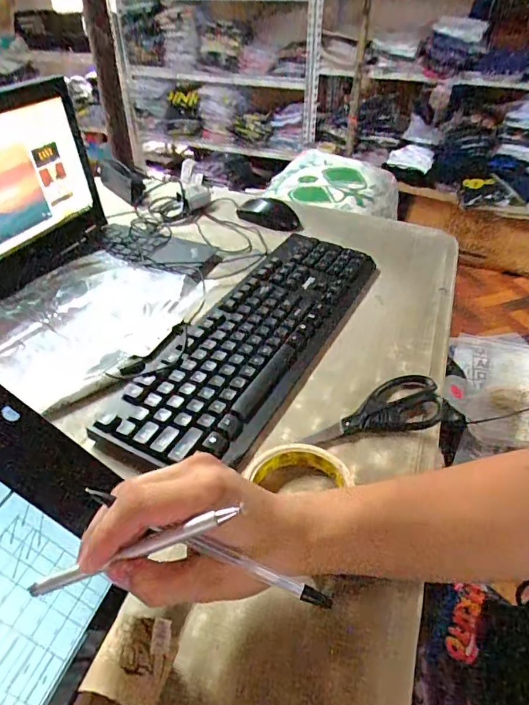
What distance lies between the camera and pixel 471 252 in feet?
7.518

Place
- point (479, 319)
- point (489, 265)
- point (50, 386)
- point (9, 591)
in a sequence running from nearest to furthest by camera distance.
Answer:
1. point (9, 591)
2. point (50, 386)
3. point (479, 319)
4. point (489, 265)

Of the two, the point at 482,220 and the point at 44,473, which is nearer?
the point at 44,473

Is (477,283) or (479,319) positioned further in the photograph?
(477,283)

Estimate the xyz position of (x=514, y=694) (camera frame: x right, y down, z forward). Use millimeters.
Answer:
(226, 309, 409)

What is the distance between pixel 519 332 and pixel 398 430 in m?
1.866

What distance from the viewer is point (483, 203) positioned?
2135 millimetres

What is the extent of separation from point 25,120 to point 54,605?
1.967 feet

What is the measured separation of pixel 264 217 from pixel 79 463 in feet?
1.934

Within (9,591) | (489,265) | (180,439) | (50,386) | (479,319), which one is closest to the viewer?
(9,591)

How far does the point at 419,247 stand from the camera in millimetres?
804

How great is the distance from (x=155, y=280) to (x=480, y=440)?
3.626 feet

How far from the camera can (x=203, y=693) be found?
0.895 feet

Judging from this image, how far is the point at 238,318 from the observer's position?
21.22 inches

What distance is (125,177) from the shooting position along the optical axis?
2.922 ft

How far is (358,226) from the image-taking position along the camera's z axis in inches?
32.28

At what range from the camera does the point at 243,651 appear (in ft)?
0.946

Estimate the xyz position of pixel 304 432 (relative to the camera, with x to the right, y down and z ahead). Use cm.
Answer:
(3.8, 7.8, 43.9)

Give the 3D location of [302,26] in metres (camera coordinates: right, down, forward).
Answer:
(0.202, -1.714, 2.380)

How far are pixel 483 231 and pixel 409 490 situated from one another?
7.383 feet

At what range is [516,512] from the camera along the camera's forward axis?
30.5 cm

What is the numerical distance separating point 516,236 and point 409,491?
2366 millimetres

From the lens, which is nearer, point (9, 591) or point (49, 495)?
point (9, 591)
